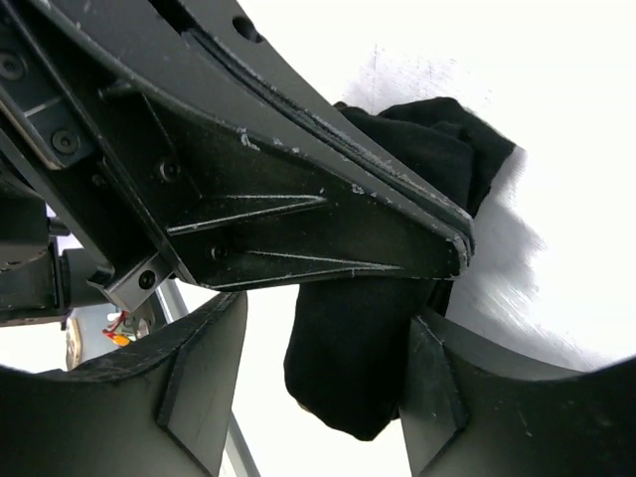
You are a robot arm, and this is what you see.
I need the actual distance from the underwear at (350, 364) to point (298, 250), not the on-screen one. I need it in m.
0.038 meters
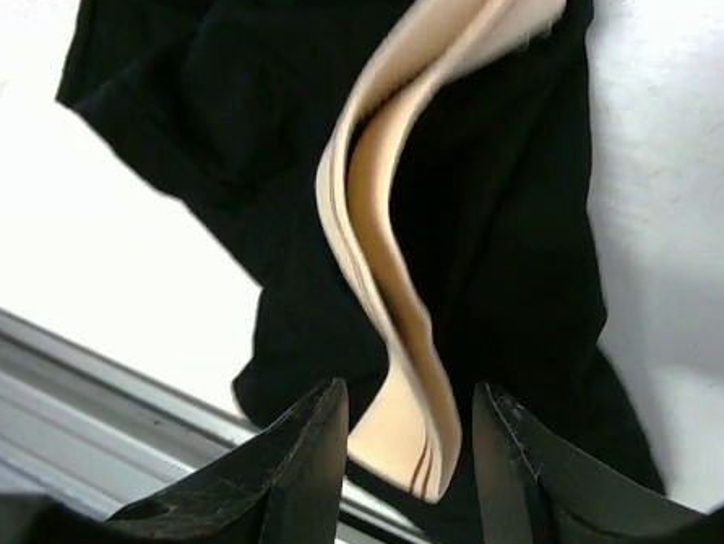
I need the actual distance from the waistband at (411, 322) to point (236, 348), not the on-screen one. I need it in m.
0.118 meters
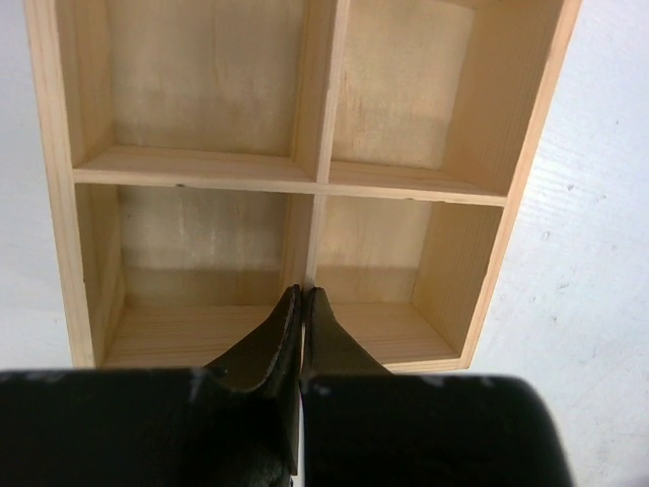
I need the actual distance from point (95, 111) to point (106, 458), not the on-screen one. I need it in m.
0.128 meters
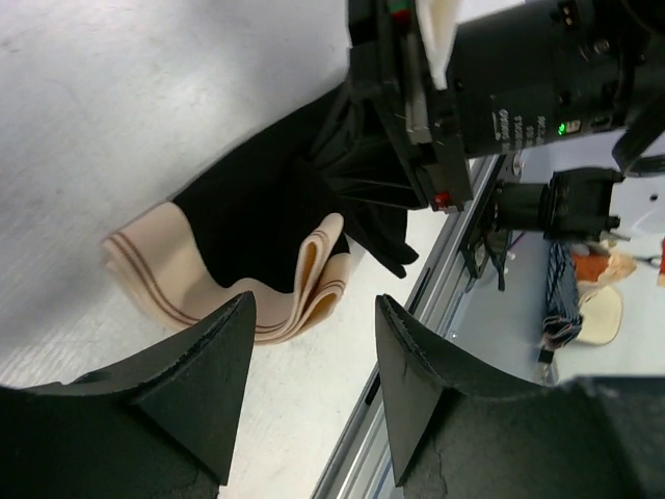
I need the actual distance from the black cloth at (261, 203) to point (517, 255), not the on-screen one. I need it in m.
0.543 meters
